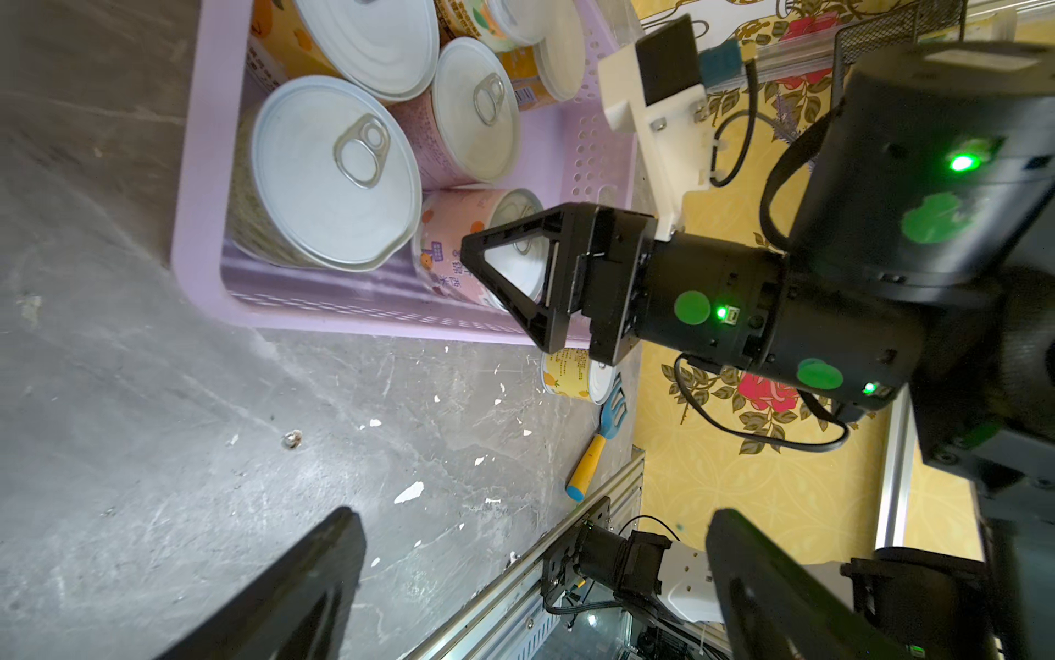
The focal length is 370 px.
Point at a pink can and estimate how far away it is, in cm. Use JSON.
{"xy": [459, 122], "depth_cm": 21.5}
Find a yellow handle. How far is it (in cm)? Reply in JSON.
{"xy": [580, 479], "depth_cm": 50.6}
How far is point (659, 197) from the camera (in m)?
0.187
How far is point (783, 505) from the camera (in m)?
0.674
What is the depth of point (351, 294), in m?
0.231
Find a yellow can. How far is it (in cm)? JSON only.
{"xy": [580, 379], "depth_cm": 39.8}
